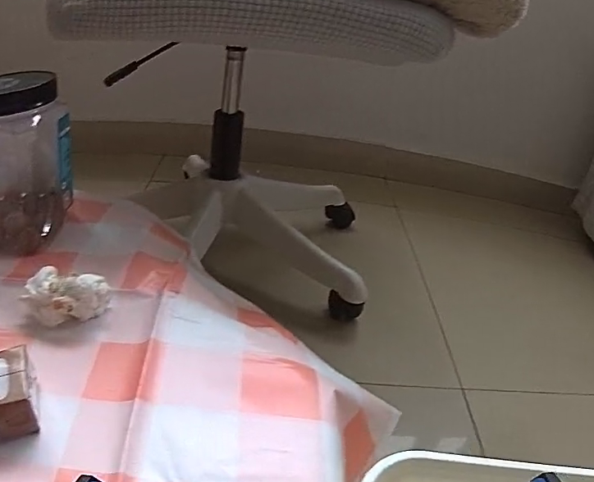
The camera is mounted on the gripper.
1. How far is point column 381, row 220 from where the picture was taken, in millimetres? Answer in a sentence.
Point column 381, row 220 appears at a camera distance of 1149 millimetres.
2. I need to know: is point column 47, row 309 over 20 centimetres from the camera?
Yes
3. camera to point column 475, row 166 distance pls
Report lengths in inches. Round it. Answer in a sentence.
Point column 475, row 166 sits 53 inches from the camera.
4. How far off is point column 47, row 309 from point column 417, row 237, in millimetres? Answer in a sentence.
The estimated distance from point column 47, row 309 to point column 417, row 237 is 887 millimetres.
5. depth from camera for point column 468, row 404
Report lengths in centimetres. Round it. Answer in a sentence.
The estimated depth of point column 468, row 404 from the camera is 70 centimetres.
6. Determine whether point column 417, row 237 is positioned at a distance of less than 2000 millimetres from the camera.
Yes
